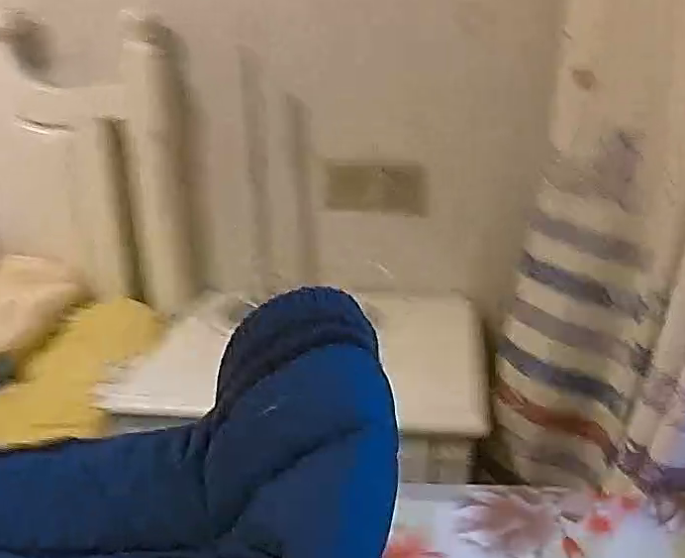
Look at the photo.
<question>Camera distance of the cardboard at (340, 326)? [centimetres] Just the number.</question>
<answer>no cardboard in this image</answer>
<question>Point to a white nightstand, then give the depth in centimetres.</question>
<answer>(408, 367), 88 centimeters</answer>
